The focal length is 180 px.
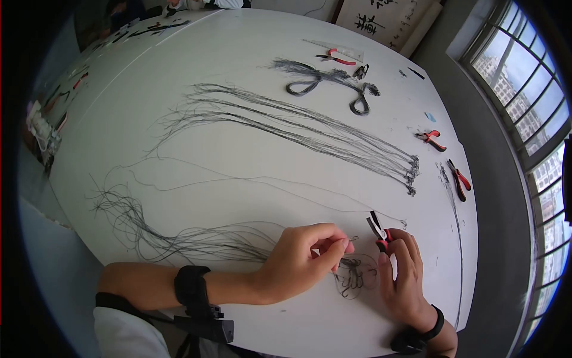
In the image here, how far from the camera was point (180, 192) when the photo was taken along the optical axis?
0.22 m

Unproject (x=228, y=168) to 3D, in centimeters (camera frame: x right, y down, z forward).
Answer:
(-10.0, -1.8, 24.9)

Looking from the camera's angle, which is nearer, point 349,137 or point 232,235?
point 232,235

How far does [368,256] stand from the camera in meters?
0.24

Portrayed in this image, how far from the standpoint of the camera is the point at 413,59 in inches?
45.76

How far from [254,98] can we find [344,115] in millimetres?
179

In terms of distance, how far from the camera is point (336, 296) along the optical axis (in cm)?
21.1

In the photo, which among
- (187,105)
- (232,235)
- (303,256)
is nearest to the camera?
(303,256)

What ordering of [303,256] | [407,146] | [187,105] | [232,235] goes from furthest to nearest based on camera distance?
[407,146], [187,105], [232,235], [303,256]

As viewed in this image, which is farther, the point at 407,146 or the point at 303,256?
the point at 407,146

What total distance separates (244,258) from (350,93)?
0.39 metres

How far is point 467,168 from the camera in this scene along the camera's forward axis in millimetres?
401

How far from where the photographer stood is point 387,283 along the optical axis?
0.18 metres

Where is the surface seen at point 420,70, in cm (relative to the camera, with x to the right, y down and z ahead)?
(66.2, -59.8, 69.1)

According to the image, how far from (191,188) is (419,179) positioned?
1.360ft

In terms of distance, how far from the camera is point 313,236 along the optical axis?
0.571ft

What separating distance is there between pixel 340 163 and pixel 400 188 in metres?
0.13

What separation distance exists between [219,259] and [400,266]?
22.8cm

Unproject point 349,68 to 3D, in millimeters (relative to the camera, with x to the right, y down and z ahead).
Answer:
(149, -327, 448)

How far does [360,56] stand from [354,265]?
66.4 cm

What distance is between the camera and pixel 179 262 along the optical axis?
183mm

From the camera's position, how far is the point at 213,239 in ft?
0.69
